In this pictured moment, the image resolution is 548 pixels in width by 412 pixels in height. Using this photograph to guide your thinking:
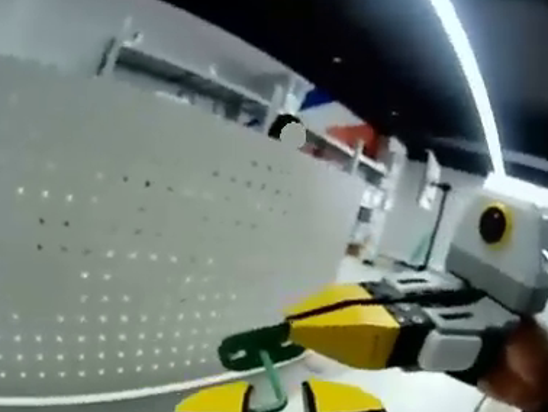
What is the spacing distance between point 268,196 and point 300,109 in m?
3.562

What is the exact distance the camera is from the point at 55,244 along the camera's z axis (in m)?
0.238

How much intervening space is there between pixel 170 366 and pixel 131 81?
2542mm

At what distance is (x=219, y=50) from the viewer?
2854 mm

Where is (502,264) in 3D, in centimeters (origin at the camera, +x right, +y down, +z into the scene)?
(12.5, 2.8, 13.2)

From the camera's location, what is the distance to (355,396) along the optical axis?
82mm

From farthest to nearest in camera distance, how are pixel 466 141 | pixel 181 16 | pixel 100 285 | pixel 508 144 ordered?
pixel 466 141 → pixel 508 144 → pixel 181 16 → pixel 100 285

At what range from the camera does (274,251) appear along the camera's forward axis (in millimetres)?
442

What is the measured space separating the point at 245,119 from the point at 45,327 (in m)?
3.060

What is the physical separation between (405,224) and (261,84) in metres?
3.485

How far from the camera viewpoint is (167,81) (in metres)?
2.487

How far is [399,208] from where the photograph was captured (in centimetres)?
517.8

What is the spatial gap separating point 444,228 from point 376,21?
147.81 inches

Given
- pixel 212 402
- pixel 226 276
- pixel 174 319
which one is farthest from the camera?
pixel 226 276

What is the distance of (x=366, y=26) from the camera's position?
2.442m

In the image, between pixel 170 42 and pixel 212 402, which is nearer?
pixel 212 402

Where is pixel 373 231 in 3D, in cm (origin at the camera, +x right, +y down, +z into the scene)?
(154.4, 37.5, 461.5)

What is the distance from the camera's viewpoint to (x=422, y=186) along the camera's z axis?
187.3 centimetres

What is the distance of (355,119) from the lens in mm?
4579

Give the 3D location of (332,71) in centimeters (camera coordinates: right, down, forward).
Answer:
(69.5, -161.9, 341.1)

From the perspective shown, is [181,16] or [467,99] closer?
[181,16]

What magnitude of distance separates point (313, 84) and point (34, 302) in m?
4.020

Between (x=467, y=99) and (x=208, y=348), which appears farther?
(x=467, y=99)
